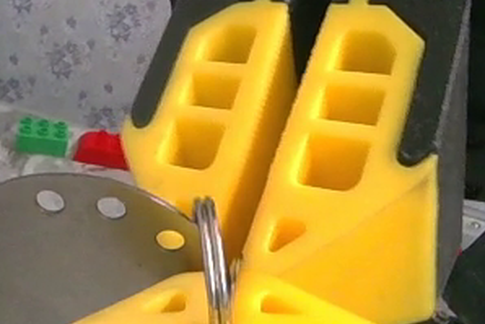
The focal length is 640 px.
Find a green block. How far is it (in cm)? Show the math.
Pixel: (41, 137)
Edge pixels: (17, 134), (68, 138)
Apparent span = sqrt((68 - 17)^2 + (138 - 134)^2) = 51 px
Physical span ≈ 4.7 cm
Distance = focal length * physical span / apparent span = 640 * 4.7 / 51 = 59.0 cm
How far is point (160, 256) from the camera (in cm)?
10.3
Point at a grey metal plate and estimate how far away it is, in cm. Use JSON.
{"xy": [18, 269], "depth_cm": 10.5}
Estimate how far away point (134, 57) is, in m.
0.73
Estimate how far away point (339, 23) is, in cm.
12.3
